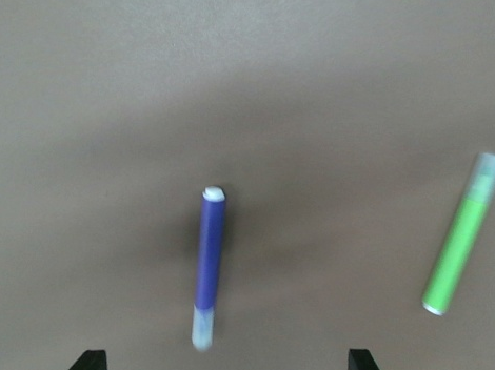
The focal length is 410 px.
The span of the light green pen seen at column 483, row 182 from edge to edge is 1.9 cm.
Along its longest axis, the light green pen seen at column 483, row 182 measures 13.0 cm.
